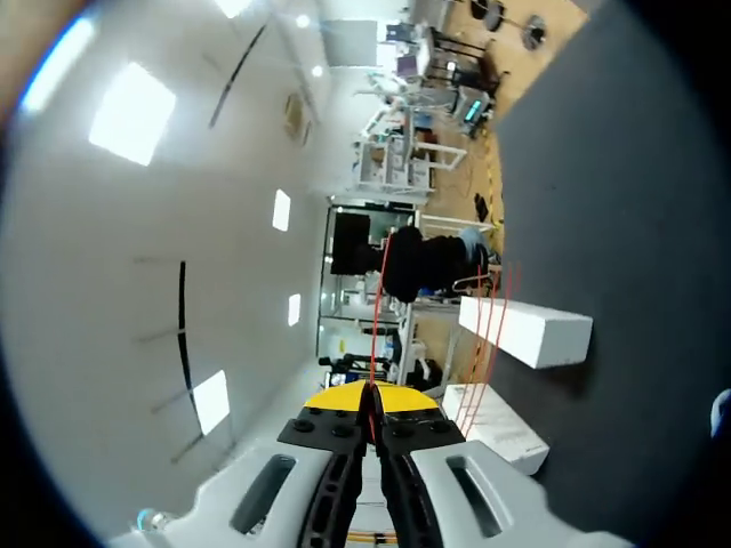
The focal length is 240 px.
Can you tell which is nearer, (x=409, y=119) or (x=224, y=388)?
(x=224, y=388)

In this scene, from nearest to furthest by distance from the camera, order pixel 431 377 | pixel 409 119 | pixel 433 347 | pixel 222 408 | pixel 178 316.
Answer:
1. pixel 178 316
2. pixel 222 408
3. pixel 409 119
4. pixel 431 377
5. pixel 433 347

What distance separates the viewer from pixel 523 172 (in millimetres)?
411

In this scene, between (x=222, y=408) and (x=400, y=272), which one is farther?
(x=222, y=408)

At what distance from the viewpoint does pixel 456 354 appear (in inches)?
102.51

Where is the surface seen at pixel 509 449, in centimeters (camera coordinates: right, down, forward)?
(21.4, 26.4, 25.7)

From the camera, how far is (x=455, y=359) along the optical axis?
2.617 metres

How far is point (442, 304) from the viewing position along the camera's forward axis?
2234mm

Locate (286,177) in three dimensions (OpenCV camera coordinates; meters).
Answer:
(-1.409, -1.673, 3.542)

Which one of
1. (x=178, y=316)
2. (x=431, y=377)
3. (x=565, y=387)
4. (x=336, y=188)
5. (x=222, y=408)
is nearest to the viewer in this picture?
(x=565, y=387)

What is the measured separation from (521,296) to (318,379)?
5153 millimetres

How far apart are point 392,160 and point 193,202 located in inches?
150.52

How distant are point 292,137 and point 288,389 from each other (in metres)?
4.662

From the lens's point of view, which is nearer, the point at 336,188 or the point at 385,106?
the point at 385,106

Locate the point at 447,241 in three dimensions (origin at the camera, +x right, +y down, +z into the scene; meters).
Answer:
(0.513, -0.257, 1.573)

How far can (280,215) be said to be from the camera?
11.774 feet

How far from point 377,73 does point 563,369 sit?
3477 millimetres

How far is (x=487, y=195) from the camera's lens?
2.094m

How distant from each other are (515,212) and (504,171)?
12.5cm

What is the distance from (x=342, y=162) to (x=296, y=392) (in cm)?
474.6

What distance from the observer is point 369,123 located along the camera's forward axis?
7.470 feet

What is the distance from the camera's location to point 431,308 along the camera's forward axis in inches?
82.30

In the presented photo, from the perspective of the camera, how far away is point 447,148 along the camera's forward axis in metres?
2.541
